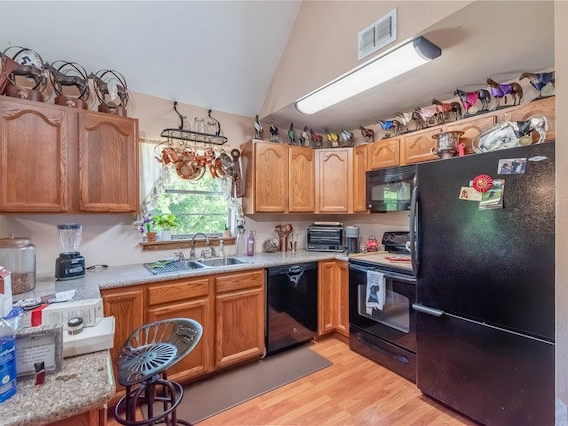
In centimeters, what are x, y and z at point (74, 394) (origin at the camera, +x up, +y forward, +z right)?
(-49, 70, -57)

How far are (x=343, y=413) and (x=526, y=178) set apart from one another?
6.11 ft

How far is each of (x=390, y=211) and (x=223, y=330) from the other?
2.02 m

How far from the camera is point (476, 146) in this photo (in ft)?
7.17

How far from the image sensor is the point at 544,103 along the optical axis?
1.90 meters

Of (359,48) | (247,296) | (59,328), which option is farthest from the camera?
(247,296)

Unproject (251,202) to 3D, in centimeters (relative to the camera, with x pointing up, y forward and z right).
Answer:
(11, 287, -36)

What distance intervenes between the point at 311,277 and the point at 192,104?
2.15m

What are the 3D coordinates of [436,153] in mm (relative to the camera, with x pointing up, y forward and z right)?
(516, 2367, 1316)

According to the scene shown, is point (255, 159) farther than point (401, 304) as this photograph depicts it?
Yes

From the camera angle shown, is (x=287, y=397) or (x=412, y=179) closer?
(x=287, y=397)

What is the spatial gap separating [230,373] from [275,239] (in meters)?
1.49

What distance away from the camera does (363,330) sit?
2587 mm

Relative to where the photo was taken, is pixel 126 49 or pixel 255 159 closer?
pixel 126 49

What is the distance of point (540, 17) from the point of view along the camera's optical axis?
159 cm

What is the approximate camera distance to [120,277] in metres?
1.92

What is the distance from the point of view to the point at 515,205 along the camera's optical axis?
5.15 ft

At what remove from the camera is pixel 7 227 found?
1.91 m

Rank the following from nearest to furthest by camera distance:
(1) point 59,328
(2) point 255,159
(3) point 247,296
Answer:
(1) point 59,328, (3) point 247,296, (2) point 255,159

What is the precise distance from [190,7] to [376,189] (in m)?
2.36

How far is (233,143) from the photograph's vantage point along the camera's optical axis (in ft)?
9.75

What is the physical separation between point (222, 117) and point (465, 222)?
2417 millimetres

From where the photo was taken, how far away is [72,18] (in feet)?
6.26
